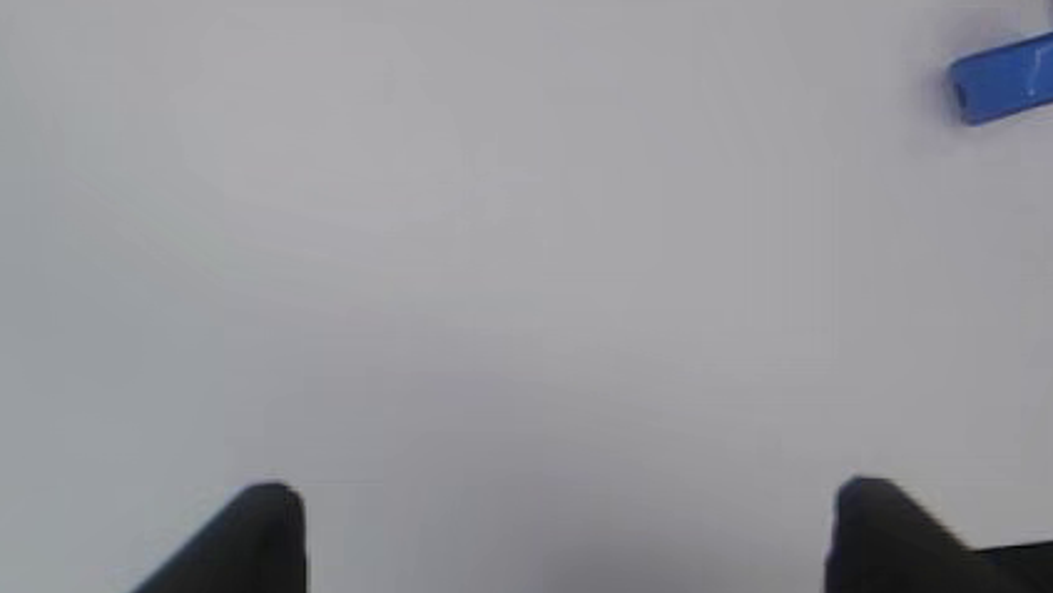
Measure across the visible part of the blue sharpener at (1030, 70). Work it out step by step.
Actual size ≈ 1.8 cm
Endpoints: (1022, 42), (1041, 104)
Apparent size = √((1041 − 1022)² + (104 − 42)²) = 65 px
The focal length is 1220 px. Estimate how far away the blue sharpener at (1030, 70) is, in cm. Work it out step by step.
Depth = focal length × actual size / apparent size = 1220 × 1.8 / 65 = 33.8 cm
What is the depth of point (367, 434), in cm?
35.8
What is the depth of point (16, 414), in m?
0.35
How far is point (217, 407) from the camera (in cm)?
35.5
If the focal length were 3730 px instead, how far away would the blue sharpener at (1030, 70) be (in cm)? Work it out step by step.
Depth = focal length × actual size / apparent size = 3730 × 1.8 / 65 = 103.3 cm
